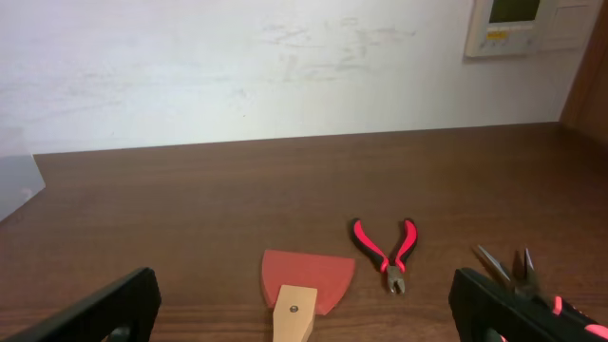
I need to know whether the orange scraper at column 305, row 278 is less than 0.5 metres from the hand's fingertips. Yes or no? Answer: Yes.
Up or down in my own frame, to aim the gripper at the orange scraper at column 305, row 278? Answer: Down.
